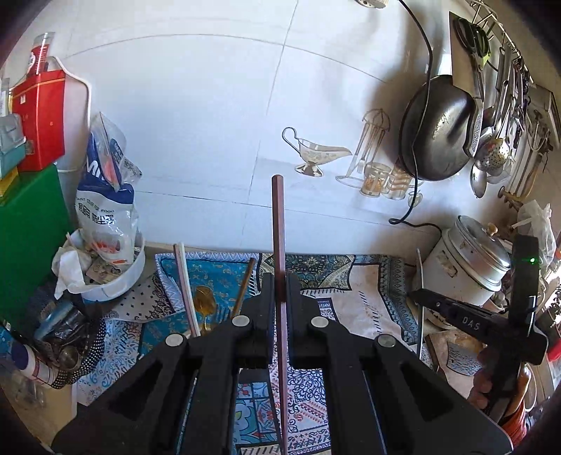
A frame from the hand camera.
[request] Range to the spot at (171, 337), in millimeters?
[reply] 65 mm
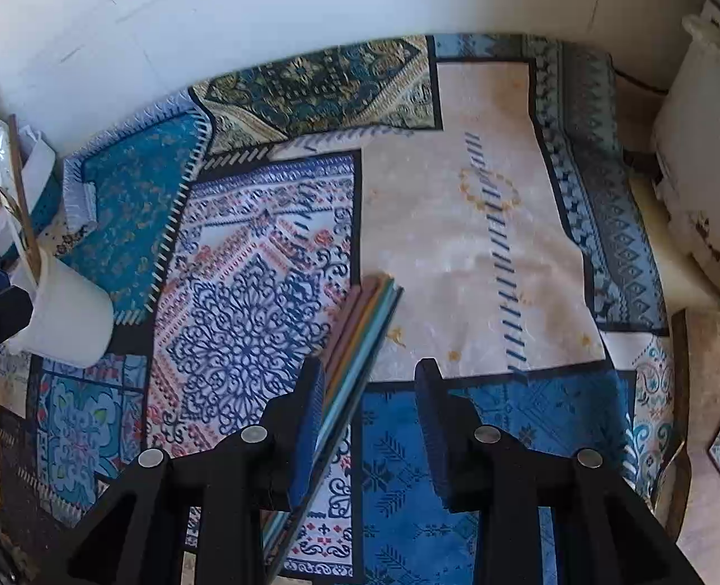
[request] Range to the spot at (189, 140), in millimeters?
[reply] 336 mm
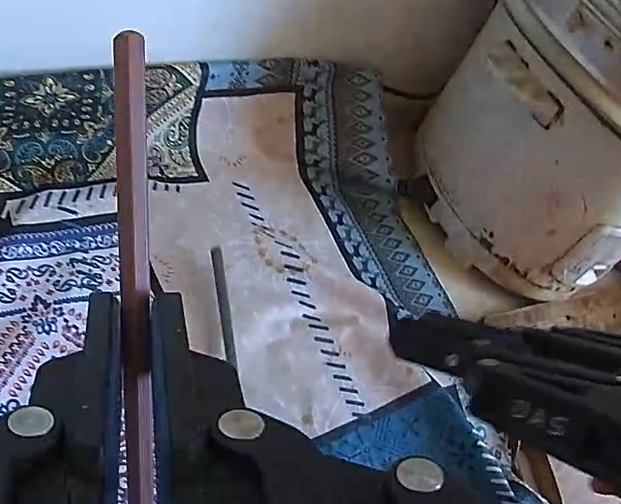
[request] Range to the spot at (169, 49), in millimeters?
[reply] 391 mm
